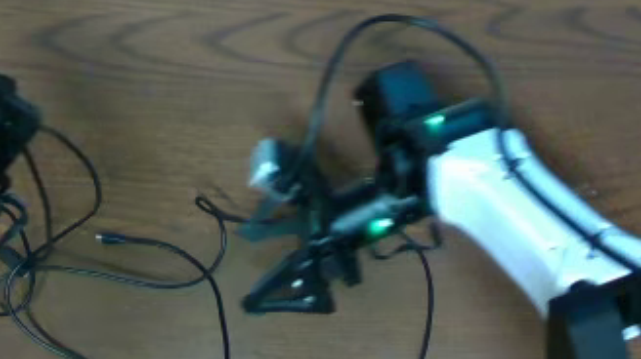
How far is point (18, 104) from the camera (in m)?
0.540
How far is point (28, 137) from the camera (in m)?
0.555
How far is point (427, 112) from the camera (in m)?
0.724
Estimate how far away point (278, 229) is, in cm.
85.0
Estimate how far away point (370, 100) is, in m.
0.752
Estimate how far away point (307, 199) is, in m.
0.830
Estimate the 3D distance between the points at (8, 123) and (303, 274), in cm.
28.4
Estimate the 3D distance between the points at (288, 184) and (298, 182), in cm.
1.4
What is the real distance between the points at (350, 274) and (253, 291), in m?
0.084
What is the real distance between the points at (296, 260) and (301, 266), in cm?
0.8
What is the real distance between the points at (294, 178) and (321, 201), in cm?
6.6
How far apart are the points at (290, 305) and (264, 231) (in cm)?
10.7
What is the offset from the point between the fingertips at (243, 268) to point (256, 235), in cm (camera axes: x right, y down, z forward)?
1.4, -3.3, 3.4
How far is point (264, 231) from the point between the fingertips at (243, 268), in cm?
5.3
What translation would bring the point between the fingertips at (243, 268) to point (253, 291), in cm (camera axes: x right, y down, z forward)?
0.7, 2.1, -5.1
